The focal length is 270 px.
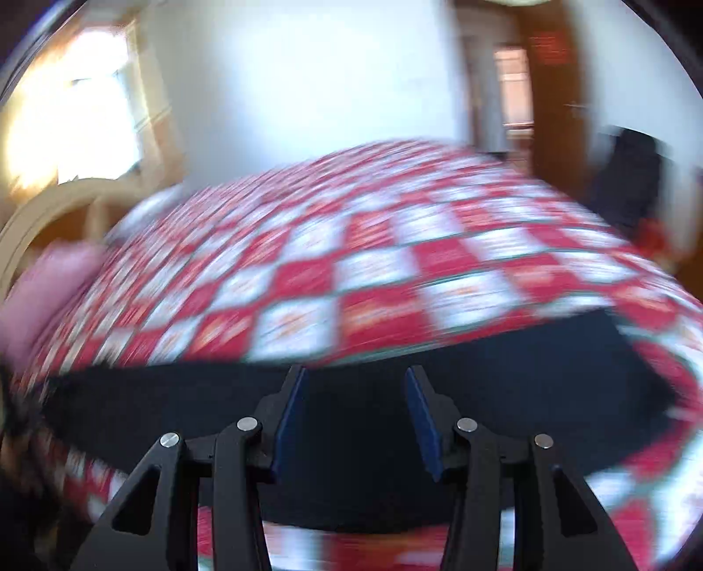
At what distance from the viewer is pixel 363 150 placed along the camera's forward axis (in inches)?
48.17

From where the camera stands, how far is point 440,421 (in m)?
0.08

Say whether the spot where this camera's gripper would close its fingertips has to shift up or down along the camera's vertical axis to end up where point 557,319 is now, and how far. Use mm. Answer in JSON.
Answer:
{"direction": "up", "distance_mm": 21}

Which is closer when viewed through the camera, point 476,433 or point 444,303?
point 476,433

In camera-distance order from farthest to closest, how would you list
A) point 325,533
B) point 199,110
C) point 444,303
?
point 199,110 → point 444,303 → point 325,533

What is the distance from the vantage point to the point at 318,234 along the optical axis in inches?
18.60

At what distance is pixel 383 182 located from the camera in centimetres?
67.0

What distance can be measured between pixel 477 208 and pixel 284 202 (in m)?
0.49

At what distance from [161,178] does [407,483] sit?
2.19 metres

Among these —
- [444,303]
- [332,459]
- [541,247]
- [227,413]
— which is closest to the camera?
[332,459]

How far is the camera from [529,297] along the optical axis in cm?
23.2

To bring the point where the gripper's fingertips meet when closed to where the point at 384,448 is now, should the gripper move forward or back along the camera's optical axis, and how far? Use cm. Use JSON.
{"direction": "forward", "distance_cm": 3.5}

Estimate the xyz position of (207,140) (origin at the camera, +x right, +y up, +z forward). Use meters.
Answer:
(-1.343, 1.479, 1.879)

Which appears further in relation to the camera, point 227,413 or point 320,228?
point 320,228

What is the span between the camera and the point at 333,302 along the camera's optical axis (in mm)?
316

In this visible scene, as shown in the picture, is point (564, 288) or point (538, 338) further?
point (564, 288)

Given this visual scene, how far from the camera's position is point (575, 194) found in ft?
5.06

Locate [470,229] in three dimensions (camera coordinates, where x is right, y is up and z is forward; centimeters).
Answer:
(18.8, 11.9, 39.8)

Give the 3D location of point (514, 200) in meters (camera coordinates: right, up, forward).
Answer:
(0.336, 0.214, 0.468)

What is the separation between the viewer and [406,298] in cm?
29.6

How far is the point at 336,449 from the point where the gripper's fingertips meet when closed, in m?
0.08

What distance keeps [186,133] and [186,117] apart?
167 millimetres

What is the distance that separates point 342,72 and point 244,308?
90.12 inches

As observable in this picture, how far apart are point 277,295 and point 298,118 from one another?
7.222 feet

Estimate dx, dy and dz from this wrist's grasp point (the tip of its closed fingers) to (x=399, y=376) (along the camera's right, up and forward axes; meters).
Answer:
(0.034, -0.022, 0.077)

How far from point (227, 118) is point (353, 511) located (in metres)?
2.65

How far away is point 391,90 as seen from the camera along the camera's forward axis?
172.5cm
